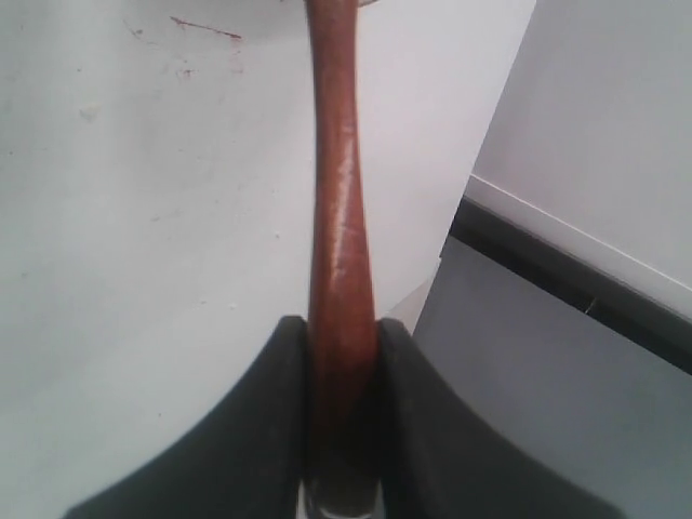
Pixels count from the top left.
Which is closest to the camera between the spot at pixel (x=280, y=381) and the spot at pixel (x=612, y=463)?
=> The spot at pixel (x=280, y=381).
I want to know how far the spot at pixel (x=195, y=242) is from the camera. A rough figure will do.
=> 33 cm.
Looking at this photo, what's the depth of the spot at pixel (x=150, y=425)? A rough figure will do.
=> 40 cm.
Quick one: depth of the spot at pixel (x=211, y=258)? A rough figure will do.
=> 36 cm.
